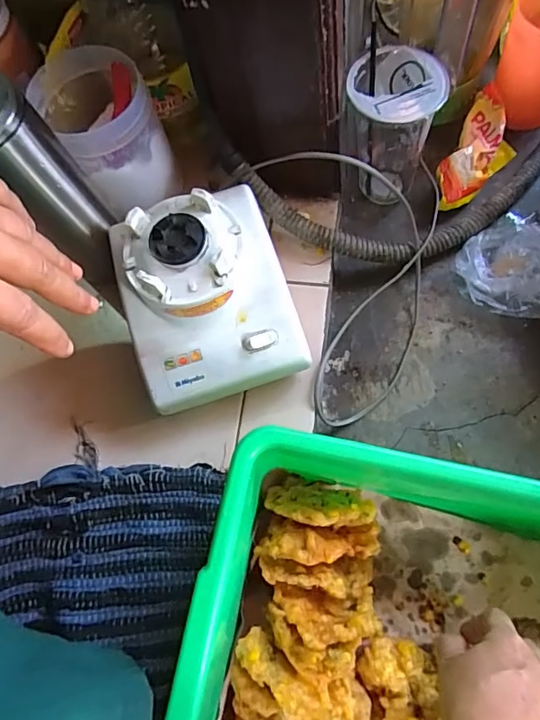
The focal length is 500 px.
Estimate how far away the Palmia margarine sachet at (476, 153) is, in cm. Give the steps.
Opposite edges: (499, 99), (439, 210)
True size: about 14.0 cm
Size in the image = sqrt((499 - 439)^2 + (210 - 99)^2) = 126 px
Distance = focal length * true size / size in the image = 500 * 14.0 / 126 = 55.6 cm
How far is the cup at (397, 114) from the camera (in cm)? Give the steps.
Opposite edges: (425, 51), (362, 194)
True size: about 16.3 cm
Size in the image = sqrt((425 - 362)^2 + (194 - 51)^2) = 156 px
Distance = focal length * true size / size in the image = 500 * 16.3 / 156 = 52.2 cm
